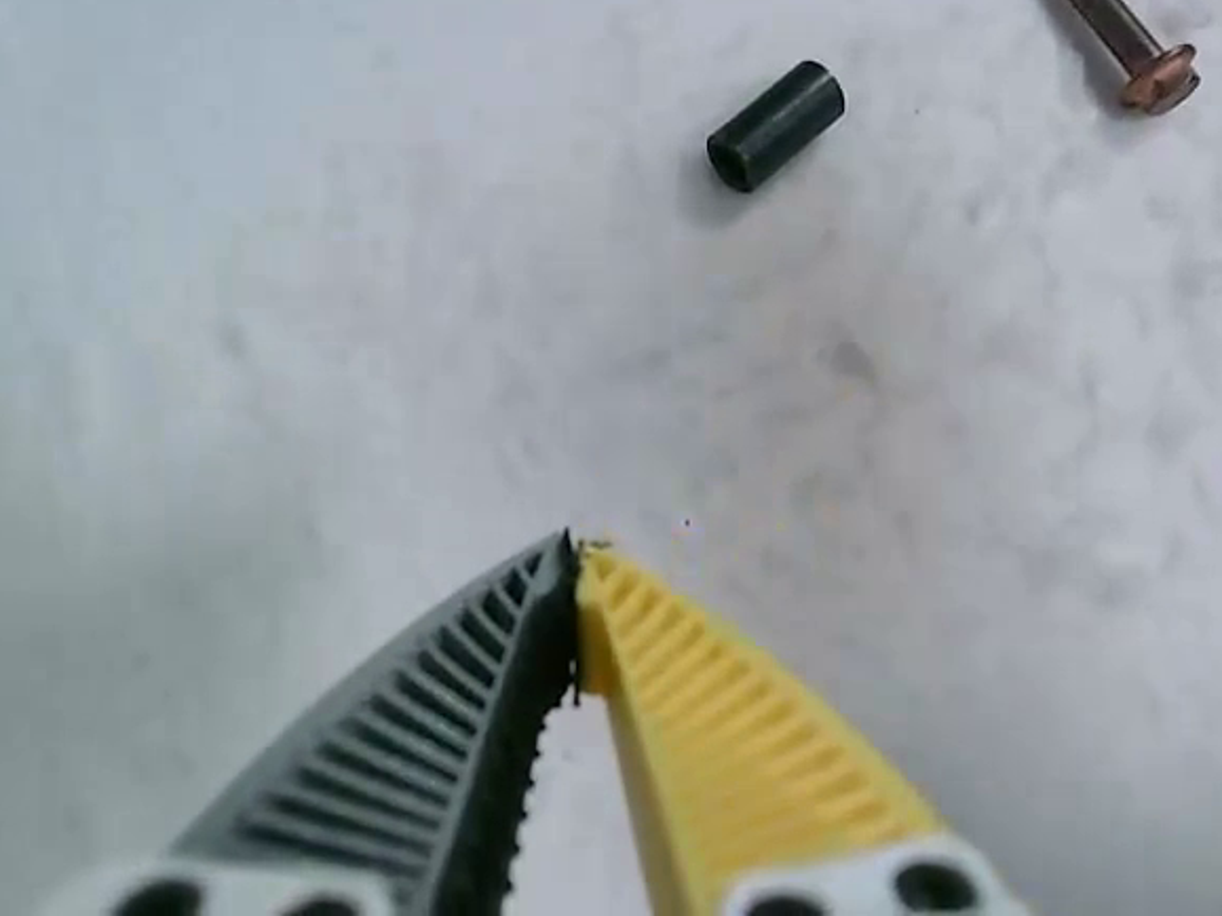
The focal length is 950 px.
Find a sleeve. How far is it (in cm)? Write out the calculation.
Pixel: (775, 127)
Endpoints: (718, 175), (834, 78)
Size in pixels = √((834 - 718)² + (175 - 78)²) = 151 px
True size ≈ 3.8 cm
Distance from the camera = focal length · true size / size in pixels = 950 · 3.8 / 151 = 23.9 cm
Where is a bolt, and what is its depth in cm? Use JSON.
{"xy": [1102, 11], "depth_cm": 26.2}
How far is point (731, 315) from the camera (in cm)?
24.2
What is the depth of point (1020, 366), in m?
0.240
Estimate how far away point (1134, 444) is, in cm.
23.5
